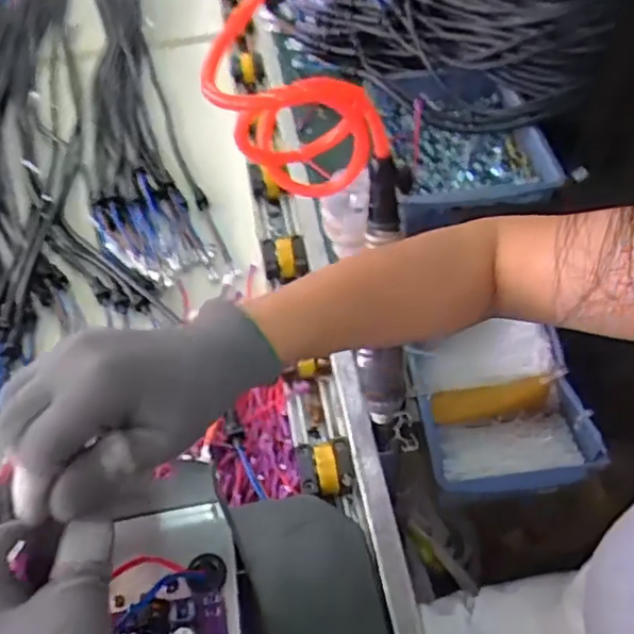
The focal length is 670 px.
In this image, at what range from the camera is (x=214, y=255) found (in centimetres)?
87.2

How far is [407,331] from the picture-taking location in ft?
1.462

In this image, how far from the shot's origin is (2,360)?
0.783 metres

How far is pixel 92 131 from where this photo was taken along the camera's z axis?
102.9 cm

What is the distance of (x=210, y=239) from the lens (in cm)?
88.7

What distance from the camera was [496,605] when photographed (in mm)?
626

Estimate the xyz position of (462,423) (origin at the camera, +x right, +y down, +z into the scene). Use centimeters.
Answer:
(15.8, 11.6, 72.9)

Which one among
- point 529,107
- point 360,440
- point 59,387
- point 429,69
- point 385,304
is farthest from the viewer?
point 429,69

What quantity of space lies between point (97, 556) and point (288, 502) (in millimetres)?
285

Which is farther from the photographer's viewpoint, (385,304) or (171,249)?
(171,249)

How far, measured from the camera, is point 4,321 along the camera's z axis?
2.667ft

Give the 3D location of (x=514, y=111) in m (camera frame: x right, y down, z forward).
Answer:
(0.229, -0.239, 0.779)

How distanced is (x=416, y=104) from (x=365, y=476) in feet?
1.538

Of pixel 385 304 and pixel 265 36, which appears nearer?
pixel 385 304

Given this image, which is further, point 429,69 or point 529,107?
point 429,69

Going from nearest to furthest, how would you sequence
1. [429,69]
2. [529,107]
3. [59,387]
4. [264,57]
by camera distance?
1. [59,387]
2. [529,107]
3. [429,69]
4. [264,57]

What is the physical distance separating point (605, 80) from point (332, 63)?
376mm

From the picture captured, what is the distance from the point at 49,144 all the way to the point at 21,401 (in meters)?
0.825

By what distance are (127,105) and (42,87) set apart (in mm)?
174

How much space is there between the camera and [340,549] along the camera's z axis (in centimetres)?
55.9

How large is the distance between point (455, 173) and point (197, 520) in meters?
0.493

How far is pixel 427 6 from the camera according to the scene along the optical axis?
34.72 inches

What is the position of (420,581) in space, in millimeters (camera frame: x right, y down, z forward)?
(150, 383, 971)
